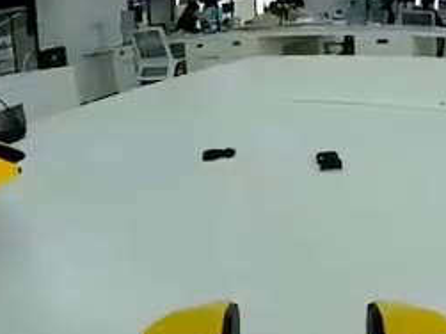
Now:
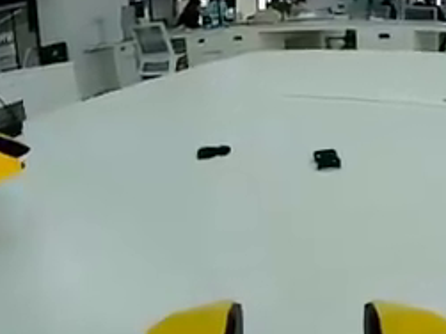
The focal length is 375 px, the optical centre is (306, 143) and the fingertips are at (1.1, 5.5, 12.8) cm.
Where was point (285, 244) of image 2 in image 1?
[288, 242]
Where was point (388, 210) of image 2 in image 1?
[387, 210]
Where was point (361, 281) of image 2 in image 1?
[361, 282]
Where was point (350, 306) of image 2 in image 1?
[351, 307]
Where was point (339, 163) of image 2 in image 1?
[341, 164]
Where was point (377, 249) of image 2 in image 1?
[377, 246]
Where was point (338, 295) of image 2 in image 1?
[338, 297]
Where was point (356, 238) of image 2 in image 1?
[357, 236]
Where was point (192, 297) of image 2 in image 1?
[190, 297]
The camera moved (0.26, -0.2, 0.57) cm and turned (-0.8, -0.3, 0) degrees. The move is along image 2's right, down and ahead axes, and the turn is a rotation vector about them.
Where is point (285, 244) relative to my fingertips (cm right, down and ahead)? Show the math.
Match in image 1: (288, 242)
Lens distortion: small
Without the rotation = (288, 242) rotated by (0.8, 0.3, 0) degrees = (290, 236)
Parallax in y = 236 - 244 = -8 px, too small to triangulate
Estimated depth ≈ 21.6 cm
Right of the camera ≈ -1.3 cm
Down from the camera ≈ 6.0 cm
Offset = (right, down, depth) - fingertips = (-1.3, 6.0, 21.6) - (1.1, 5.5, 12.8) = (-2.4, 0.5, 8.8) cm
Between the fingers? no
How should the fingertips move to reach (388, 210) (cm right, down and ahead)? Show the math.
Match in image 1: (387, 210)
Lens distortion: small
Without the rotation = (387, 210) rotated by (0.8, 0.3, 0) degrees = (389, 205)
Parallax in y = 205 - 210 = -5 px, too small to triangulate
Estimated depth ≈ 24.2 cm
Right of the camera = (x - centre x) · depth / focal length = (388 - 306) · 24.2 / 375 = 5.3 cm
Down from the camera = (y - centre y) · depth / focal length = (210 - 143) · 24.2 / 375 = 4.3 cm
Offset = (right, down, depth) - fingertips = (5.3, 4.3, 24.2) - (1.1, 5.5, 12.8) = (4.2, -1.2, 11.4) cm
Between the fingers? no
